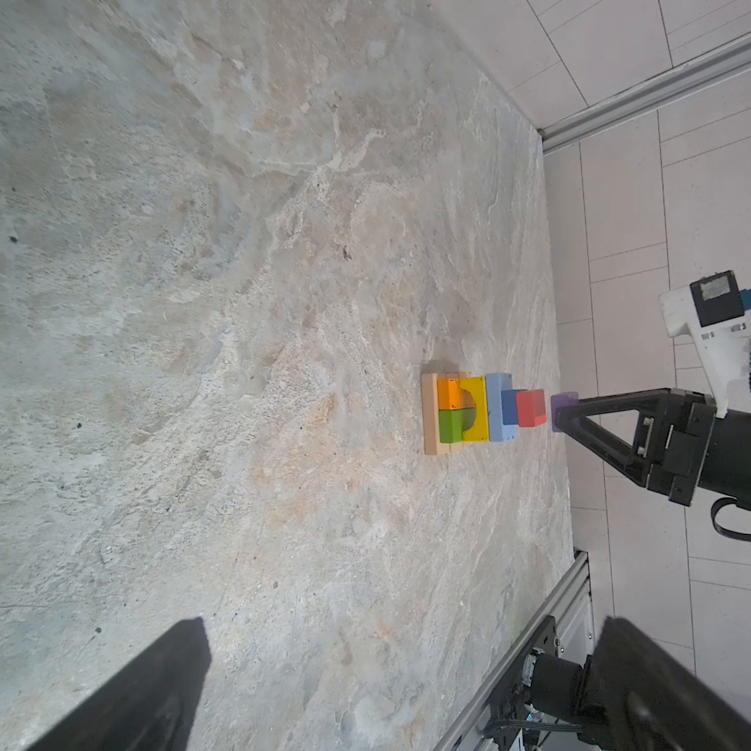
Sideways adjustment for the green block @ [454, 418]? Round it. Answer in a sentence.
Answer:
Laterally, the green block @ [454, 418] lies away from the gripper tips by 6 centimetres to the right.
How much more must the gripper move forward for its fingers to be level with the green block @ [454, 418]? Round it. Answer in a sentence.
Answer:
Along where the gripper points, the separation between its tips and the green block @ [454, 418] is 30 centimetres.
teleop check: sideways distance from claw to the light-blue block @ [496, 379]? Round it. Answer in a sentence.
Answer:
The left-right offset of the light-blue block @ [496, 379] with respect to the end effector is 9 centimetres to the right.
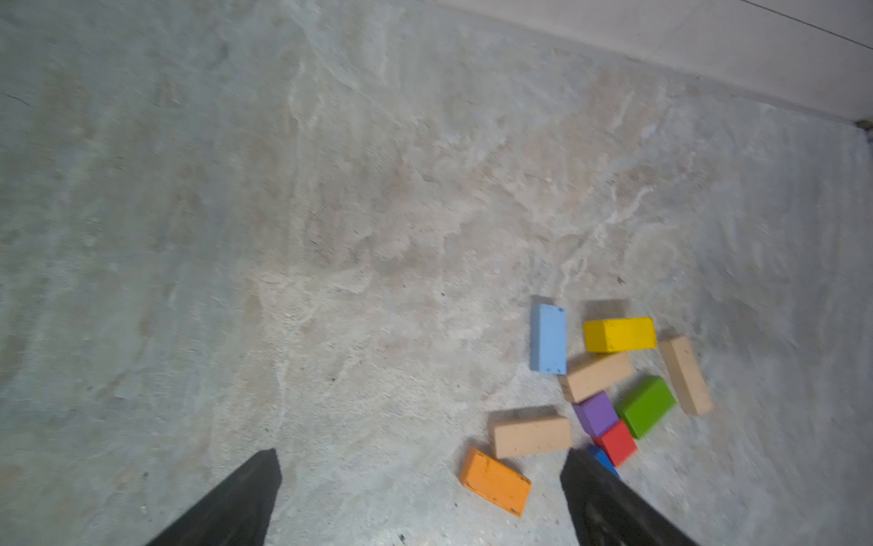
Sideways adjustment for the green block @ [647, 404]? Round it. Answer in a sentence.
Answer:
Laterally, the green block @ [647, 404] lies away from the gripper tips by 23 centimetres to the right.
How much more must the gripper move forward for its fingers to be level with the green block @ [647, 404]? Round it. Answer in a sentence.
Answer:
Along where the gripper points, the separation between its tips and the green block @ [647, 404] is 16 centimetres.
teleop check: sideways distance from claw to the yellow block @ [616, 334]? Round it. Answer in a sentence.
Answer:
The left-right offset of the yellow block @ [616, 334] with respect to the end effector is 19 centimetres to the right.
